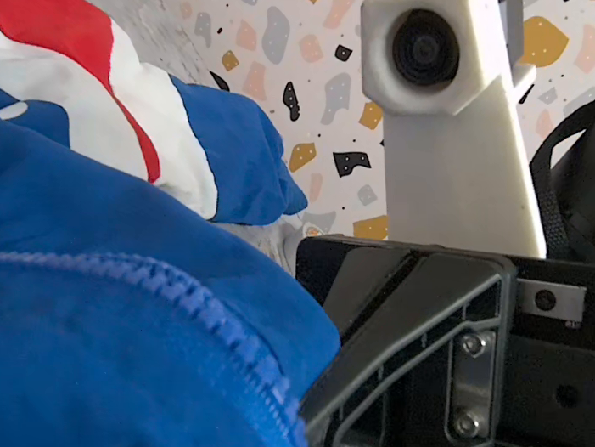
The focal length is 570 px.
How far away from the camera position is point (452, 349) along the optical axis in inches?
6.02

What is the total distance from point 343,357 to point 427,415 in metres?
0.043

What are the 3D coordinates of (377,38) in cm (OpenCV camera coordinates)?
(2.2, -4.6, 15.8)

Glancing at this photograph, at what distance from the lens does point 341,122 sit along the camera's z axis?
2.280 feet

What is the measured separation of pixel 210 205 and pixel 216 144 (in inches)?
2.32

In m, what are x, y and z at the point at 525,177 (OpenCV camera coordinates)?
(0.065, -0.012, 0.165)

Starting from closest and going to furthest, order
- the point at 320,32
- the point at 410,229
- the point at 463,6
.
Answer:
the point at 463,6
the point at 410,229
the point at 320,32

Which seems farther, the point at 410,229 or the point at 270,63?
the point at 270,63

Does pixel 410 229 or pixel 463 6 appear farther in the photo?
pixel 410 229

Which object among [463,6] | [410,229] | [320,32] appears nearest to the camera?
[463,6]

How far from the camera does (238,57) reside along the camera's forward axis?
0.721 metres

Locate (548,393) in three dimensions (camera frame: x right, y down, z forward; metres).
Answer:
(0.070, 0.045, 0.158)

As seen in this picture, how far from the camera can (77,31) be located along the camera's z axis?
0.368 meters

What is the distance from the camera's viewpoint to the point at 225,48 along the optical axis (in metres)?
0.724

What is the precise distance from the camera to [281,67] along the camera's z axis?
0.709 meters

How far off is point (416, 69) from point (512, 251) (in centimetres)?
6.1

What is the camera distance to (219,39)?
2.381ft

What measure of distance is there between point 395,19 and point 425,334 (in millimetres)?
78

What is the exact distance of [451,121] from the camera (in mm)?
167

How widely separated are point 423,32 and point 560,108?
0.551 metres

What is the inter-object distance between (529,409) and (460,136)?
0.075m

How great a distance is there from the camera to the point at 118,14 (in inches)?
20.69
